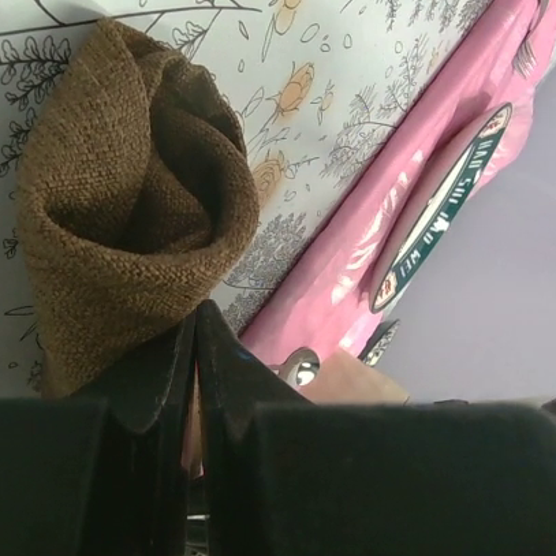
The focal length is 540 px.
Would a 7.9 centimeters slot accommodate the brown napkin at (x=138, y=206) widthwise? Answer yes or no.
yes
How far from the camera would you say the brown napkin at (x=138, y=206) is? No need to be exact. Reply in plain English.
Somewhere near 11 centimeters.
